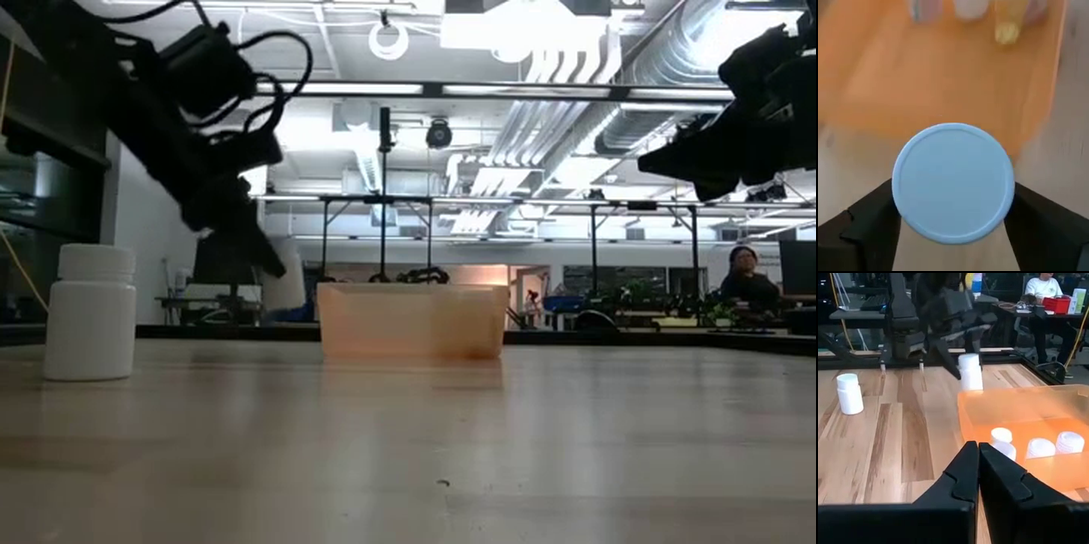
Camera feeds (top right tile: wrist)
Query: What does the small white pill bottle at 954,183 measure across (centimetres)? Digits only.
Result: 3.6
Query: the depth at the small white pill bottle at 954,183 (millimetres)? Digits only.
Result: 78
